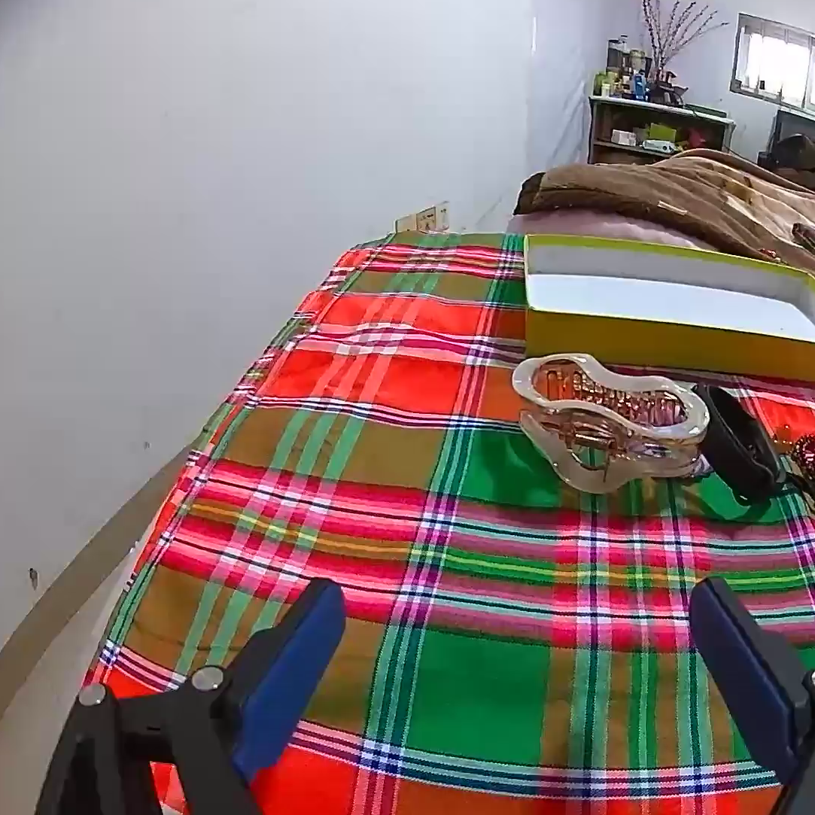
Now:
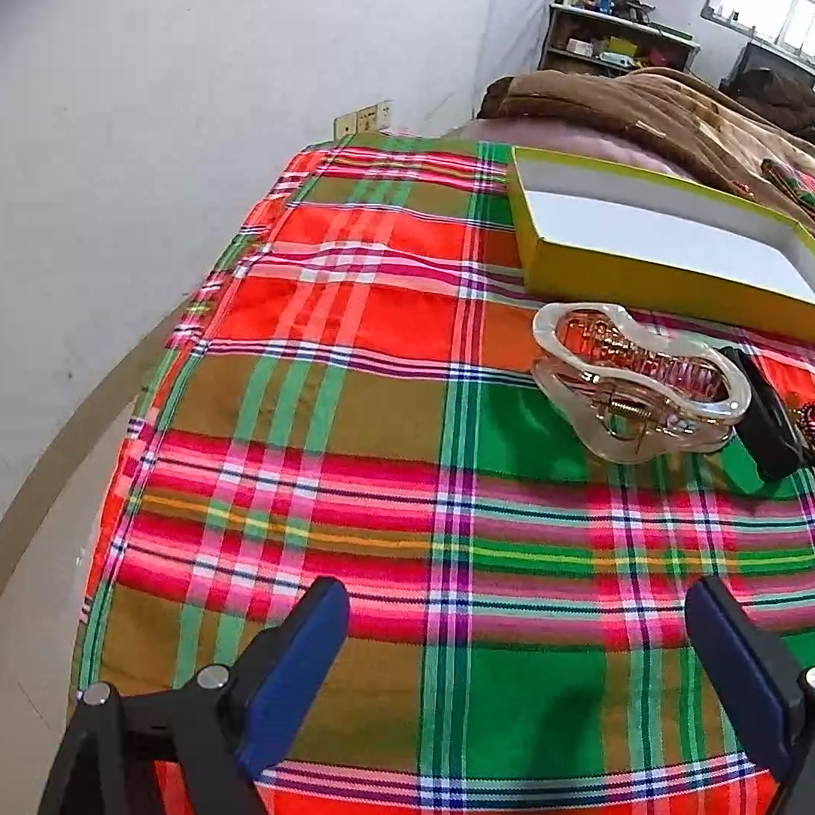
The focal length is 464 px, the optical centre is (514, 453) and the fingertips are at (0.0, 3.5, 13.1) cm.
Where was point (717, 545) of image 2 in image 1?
[687, 564]
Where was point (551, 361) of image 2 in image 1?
[529, 406]
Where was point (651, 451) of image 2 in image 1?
[619, 480]
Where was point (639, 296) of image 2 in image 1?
[636, 353]
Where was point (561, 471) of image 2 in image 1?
[535, 499]
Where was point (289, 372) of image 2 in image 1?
[319, 421]
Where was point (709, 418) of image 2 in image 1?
[664, 439]
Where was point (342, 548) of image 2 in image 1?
[341, 551]
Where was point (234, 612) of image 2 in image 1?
[245, 589]
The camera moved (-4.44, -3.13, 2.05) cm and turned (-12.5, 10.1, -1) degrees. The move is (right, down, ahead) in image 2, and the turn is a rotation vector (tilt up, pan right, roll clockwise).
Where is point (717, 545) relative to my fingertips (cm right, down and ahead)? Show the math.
In image 1: (687, 564)
Lens distortion: large, but it has little effect on this depth
Corrected for the turn = (687, 564) rotated by (12.5, -10.1, 1) degrees = (594, 460)
Shift in x = 594 - 717 = -123 px
Pixels from centre = 594 - 514 = 80 px
Depth = (focal length * move right - pixels from centre * move ahead) / shift = (464 * (-4.44) - 80 * 2.05) / (-123) = (-2060.16 - 164) / (-123) = -2224.16 / (-123) = 18.1 cm
Right of the camera ≈ 8.6 cm
Down from the camera ≈ 3.9 cm
From the fingertips = (right, down, depth) - fingertips = (8.6, 3.9, 18.1) - (0.0, 3.5, 13.1) = (8.6, 0.4, 5.0) cm
Between the fingers? no
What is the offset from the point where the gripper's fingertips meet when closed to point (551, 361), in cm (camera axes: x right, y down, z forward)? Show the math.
In image 1: (529, 406)
Lens distortion: small
Corrected for the turn = (529, 406) rotated by (12.5, -10.1, 1) degrees = (447, 298)
Shift in x = 447 - 551 = -104 px
Pixels from centre = 447 - 514 = -67 px
Depth = (focal length * move right - pixels from centre * move ahead) / shift = (464 * (-4.44) - (-67) * 2.05) / (-104) = (-2060.16 - (-137.35)) / (-104) = -1922.81 / (-104) = 18.5 cm
Right of the camera = (x - centre x) * depth / focal length = (551 - 514) * 18.5 / 464 = 1.5 cm
Down from the camera = (y - centre y) * depth / focal length = (361 - 453) * 18.5 / 464 = -3.7 cm
From the fingertips = (right, down, depth) - fingertips = (1.5, -3.7, 18.5) - (0.0, 3.5, 13.1) = (1.5, -7.2, 5.4) cm
Between the fingers? no
